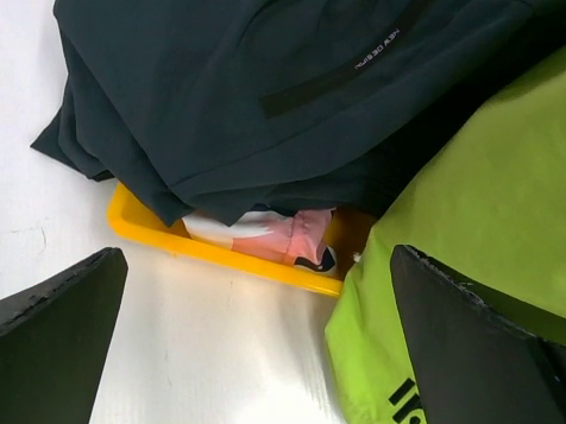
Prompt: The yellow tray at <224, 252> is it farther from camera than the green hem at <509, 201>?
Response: yes

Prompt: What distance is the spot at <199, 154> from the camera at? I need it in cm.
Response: 29.8 cm

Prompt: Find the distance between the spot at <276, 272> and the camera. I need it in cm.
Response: 34.4 cm

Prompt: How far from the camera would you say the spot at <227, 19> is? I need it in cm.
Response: 29.6 cm

